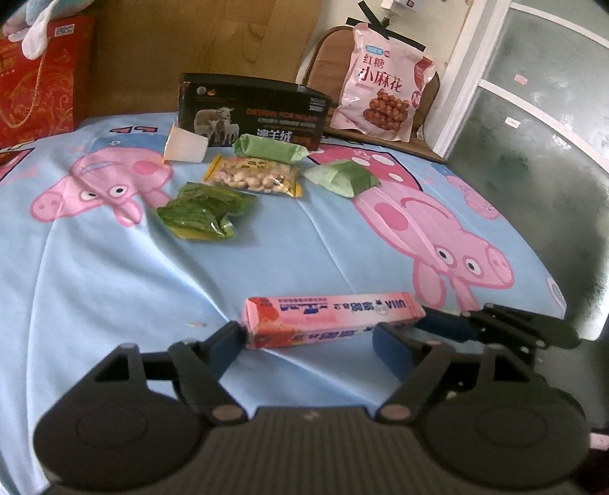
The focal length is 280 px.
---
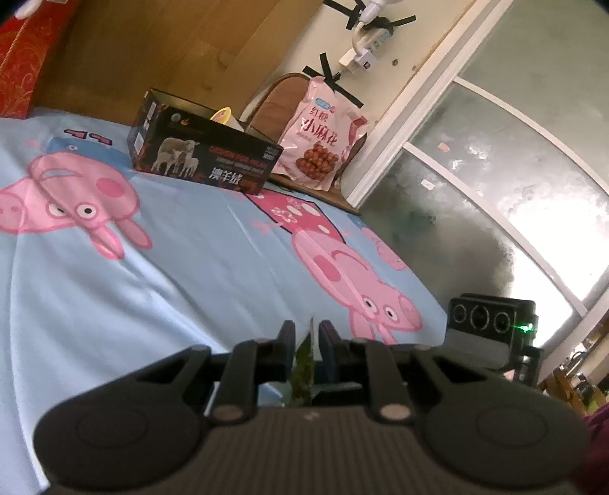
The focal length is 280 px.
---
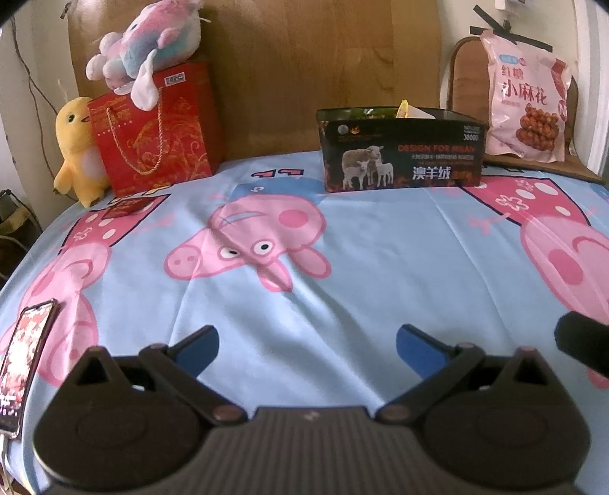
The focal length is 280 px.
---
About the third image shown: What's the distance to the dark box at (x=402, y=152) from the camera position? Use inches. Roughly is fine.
11
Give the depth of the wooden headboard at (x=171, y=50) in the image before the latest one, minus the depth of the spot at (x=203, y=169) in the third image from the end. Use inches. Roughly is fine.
3
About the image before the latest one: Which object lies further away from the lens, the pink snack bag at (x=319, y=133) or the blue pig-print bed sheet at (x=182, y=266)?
pink snack bag
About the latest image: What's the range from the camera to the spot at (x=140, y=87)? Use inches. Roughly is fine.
11
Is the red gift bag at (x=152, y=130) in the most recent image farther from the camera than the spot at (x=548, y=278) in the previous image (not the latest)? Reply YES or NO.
NO
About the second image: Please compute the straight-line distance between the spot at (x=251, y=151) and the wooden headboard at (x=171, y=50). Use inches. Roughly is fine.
11
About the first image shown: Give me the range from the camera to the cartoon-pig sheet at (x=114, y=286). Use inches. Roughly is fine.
6
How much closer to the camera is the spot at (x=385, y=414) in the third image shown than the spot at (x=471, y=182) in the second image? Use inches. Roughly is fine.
22
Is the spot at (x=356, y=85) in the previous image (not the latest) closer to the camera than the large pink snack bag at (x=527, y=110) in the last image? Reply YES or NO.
NO
